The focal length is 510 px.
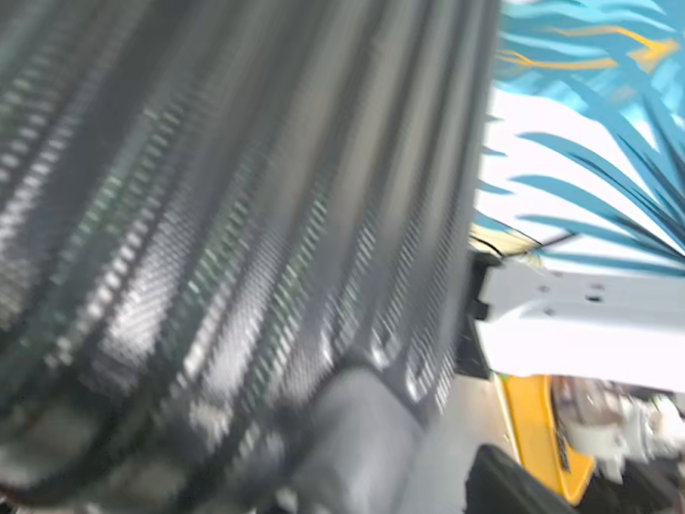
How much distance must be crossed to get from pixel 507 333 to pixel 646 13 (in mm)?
352

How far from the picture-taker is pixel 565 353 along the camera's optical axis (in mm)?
404

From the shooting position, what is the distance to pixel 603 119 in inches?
24.47

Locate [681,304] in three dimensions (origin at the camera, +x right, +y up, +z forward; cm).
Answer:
(20.0, -2.2, 37.8)

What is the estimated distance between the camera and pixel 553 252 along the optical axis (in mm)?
743

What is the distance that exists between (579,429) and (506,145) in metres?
0.462

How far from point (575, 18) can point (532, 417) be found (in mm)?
553

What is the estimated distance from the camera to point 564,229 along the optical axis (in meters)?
0.718

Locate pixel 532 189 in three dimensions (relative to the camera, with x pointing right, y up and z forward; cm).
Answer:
(22.7, 8.4, 70.6)

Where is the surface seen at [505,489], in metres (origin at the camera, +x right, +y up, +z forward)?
(0.025, -0.034, 0.097)

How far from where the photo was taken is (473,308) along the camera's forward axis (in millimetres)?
418

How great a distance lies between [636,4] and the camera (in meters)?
0.547

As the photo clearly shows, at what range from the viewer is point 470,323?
0.417m

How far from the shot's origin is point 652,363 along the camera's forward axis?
1.257 ft

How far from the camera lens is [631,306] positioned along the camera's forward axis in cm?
38.6
